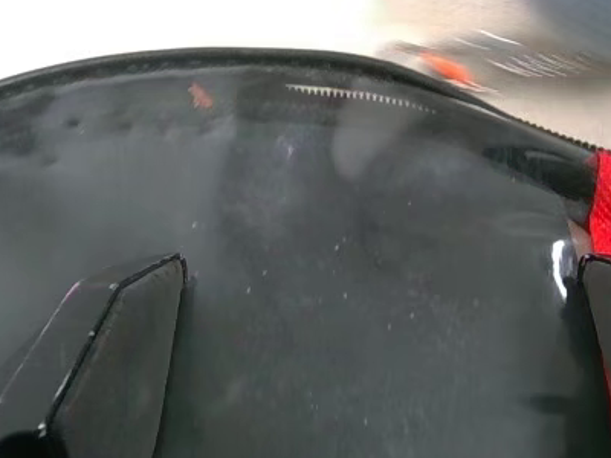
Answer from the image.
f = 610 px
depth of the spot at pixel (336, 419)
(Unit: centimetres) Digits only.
9.4
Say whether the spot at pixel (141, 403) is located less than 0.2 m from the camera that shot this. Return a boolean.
True
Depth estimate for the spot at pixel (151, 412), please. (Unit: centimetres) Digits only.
9.6
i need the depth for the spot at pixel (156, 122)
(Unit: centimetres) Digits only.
12.9
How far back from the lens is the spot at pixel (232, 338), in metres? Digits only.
0.103
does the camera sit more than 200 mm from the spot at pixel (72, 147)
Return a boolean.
False
